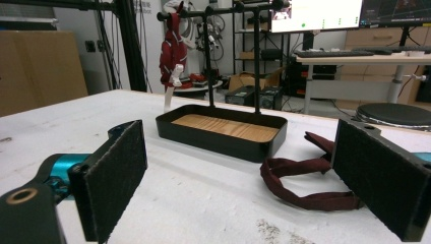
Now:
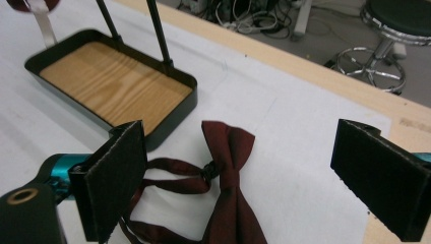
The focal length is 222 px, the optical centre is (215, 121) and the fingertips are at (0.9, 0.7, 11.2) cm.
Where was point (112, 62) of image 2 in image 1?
[209, 121]
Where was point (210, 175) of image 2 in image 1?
[328, 157]
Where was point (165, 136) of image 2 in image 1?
[276, 150]
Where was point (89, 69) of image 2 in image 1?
[196, 125]
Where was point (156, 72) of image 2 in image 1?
[245, 123]
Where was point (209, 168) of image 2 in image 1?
[325, 155]
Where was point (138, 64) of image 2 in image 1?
[230, 121]
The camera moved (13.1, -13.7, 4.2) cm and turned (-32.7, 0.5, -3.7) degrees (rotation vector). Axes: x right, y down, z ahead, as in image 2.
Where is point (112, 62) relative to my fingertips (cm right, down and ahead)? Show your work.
In image 1: (209, 121)
Lens distortion: small
Corrected for the turn = (209, 121) rotated by (32.7, -0.5, 3.7) degrees = (210, -22)
Disparity in x = 210 - 112 = 98 px
Pixels from centre = 210 - 215 = -5 px
Depth = (focal length × move right - pixels from centre × move ahead) / disparity = (222 × 13.1 - (-5) × 4.2) / 98 = (2908.2 - (-21)) / 98 = 2929.2 / 98 = 29.9 cm
Right of the camera = (x - centre x) × depth / focal length = (112 - 215) × 29.9 / 222 = -13.9 cm
Down from the camera = (y - centre y) × depth / focal length = (62 - 121) × 29.9 / 222 = -7.9 cm
From the fingertips = (right, down, depth) - fingertips = (-13.9, -7.9, 29.9) - (0.9, 0.7, 11.2) = (-14.8, -8.6, 18.7) cm
Would closing now pinch that exact spot? no
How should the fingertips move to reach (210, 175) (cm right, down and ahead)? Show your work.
In image 1: (328, 157)
Lens distortion: small
Corrected for the turn = (328, 157) rotated by (32.7, -0.5, 3.7) degrees = (335, 33)
Disparity in y = 33 - 175 = -142 px
Pixels from centre = 33 - 121 = -88 px
Depth = (focal length × move down - pixels from centre × move ahead) / disparity = (222 × (-13.7) - (-88) × 4.2) / (-142) = (-3041.4 - (-369.6)) / (-142) = -2671.8 / (-142) = 18.8 cm
Right of the camera = (x - centre x) × depth / focal length = (210 - 215) × 18.8 / 222 = -0.4 cm
Down from the camera = (y - centre y) × depth / focal length = (175 - 121) × 18.8 / 222 = 4.6 cm
From the fingertips = (right, down, depth) - fingertips = (-0.4, 4.6, 18.8) - (0.9, 0.7, 11.2) = (-1.3, 3.9, 7.6) cm
Would closing now pinch that exact spot? no
